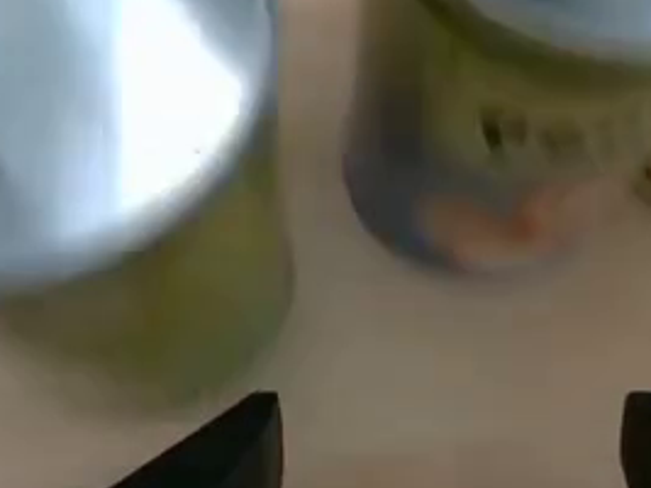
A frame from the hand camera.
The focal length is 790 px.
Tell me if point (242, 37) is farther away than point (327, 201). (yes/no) no
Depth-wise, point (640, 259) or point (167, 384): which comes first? point (167, 384)
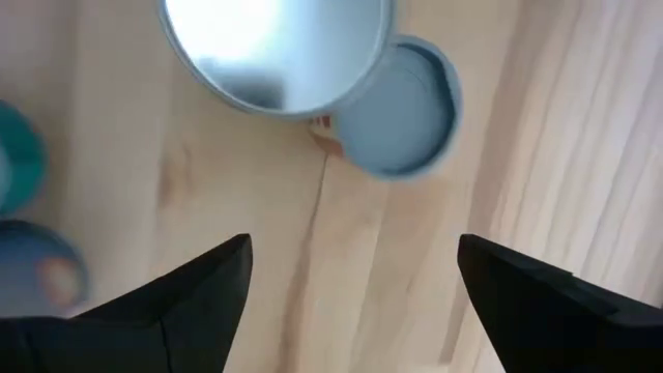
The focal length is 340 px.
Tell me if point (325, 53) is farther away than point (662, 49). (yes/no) no
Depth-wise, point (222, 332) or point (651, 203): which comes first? point (222, 332)
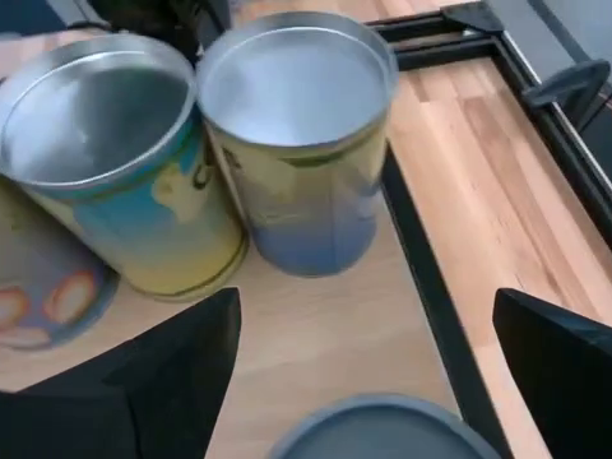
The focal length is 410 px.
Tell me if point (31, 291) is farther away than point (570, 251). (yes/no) no
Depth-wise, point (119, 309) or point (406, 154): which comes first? point (119, 309)
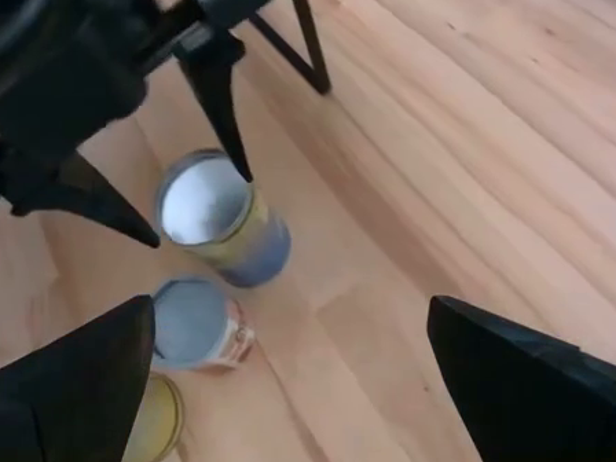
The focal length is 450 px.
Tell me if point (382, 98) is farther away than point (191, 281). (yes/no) yes
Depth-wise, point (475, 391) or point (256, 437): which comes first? point (475, 391)
